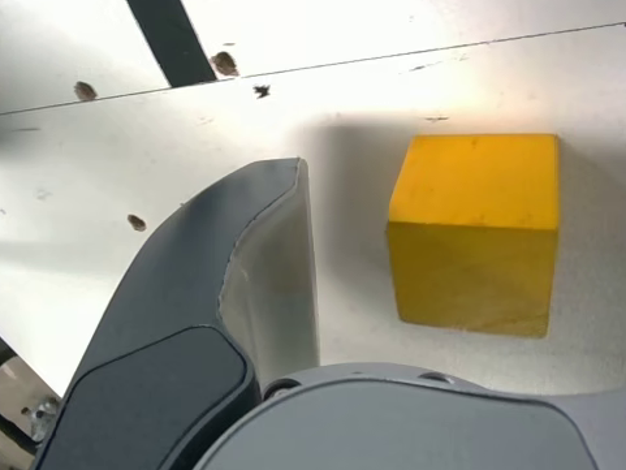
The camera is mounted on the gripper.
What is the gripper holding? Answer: Nothing that can be seen
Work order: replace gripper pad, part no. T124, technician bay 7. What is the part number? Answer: T124
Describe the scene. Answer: A yellow cube sits on a pale, worn surface with a few dark marks and chips. A grey gripper reaches in from the bottom, with one curved finger to the left of the cube. A dark strip runs across part of the surface at the top.
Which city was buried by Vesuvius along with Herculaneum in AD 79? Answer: Pompeii was buried along with Herculaneum when Vesuvius erupted in AD 79.
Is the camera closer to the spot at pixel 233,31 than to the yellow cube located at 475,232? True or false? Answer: false
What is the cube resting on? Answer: The cube is resting on a pale, marked surface.
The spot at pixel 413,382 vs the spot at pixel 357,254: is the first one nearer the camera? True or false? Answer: true
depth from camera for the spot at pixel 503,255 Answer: 12.2 cm
